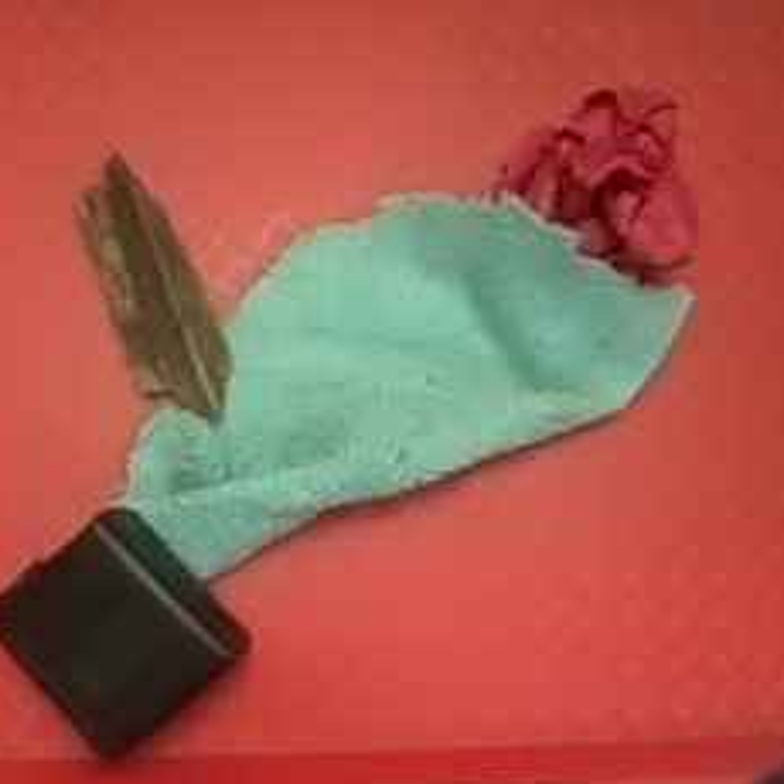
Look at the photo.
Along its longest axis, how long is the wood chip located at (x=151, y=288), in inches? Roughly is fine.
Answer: 3 in.
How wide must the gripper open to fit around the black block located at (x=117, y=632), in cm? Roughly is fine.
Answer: 4 cm.
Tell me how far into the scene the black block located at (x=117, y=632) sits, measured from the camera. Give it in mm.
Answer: 265 mm.
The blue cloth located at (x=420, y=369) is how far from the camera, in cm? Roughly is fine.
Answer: 28 cm.
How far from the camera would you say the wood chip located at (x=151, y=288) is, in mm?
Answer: 280 mm.
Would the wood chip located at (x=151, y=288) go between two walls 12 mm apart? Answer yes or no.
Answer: No.
